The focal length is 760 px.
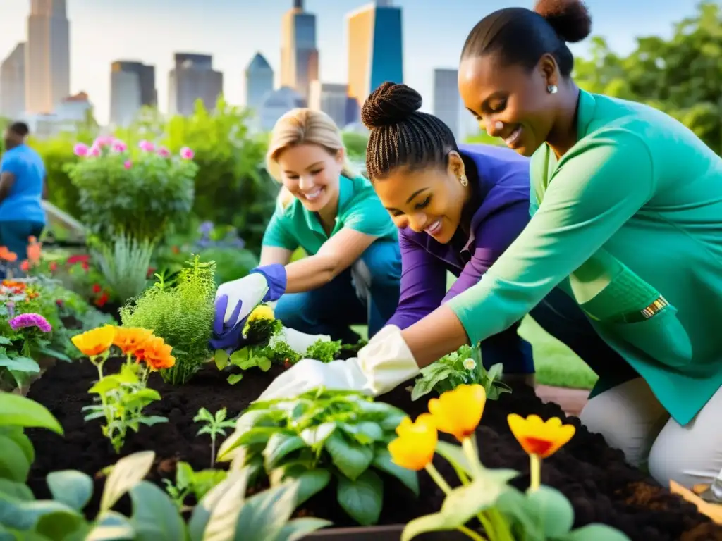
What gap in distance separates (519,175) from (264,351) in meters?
0.94

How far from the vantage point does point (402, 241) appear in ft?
8.12

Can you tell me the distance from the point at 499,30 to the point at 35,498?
1.25m

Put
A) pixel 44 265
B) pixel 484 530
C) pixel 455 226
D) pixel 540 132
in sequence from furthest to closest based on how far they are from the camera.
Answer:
pixel 44 265, pixel 455 226, pixel 540 132, pixel 484 530

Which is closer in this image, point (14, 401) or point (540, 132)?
point (14, 401)

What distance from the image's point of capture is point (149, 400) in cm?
157

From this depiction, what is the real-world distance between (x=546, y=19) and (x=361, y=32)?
71.6ft

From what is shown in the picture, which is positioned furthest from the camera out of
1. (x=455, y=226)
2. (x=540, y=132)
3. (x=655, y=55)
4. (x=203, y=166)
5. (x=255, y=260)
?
(x=655, y=55)

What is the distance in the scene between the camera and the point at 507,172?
91.0 inches

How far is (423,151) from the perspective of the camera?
6.53ft

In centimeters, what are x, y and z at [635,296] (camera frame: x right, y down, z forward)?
(63, 6, 173)

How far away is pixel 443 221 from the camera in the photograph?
2145 mm

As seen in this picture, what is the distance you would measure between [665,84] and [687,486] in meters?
20.1

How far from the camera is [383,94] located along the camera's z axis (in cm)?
201

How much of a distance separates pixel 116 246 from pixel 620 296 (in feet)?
14.3

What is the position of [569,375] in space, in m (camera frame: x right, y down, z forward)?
(1.19, 0.60, 4.31)

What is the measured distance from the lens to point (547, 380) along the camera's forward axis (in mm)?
4250

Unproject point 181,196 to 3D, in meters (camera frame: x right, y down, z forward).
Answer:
(-1.55, -0.64, 6.51)

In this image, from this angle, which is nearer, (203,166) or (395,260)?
(395,260)

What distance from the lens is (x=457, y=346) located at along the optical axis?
1.54 meters

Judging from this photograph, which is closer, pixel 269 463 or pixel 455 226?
pixel 269 463

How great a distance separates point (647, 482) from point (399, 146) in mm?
1006

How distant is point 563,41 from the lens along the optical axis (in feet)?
5.52
